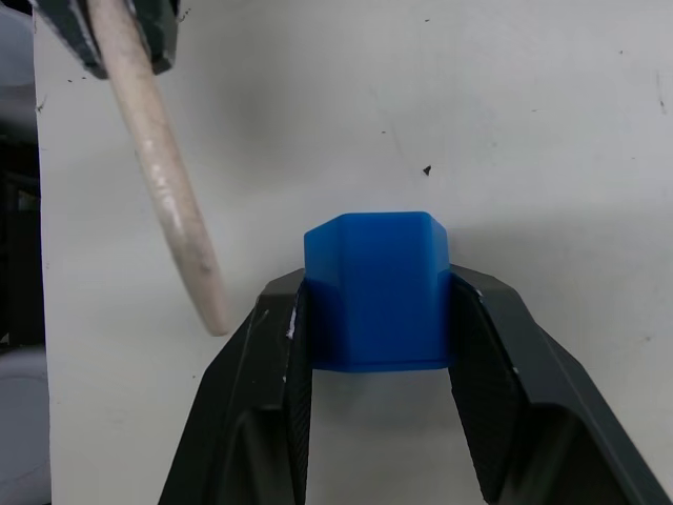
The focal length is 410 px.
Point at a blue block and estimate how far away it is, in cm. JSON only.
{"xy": [378, 289], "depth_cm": 7.6}
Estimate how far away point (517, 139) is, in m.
0.103
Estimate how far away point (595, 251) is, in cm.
9.7
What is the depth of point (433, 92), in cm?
10.7
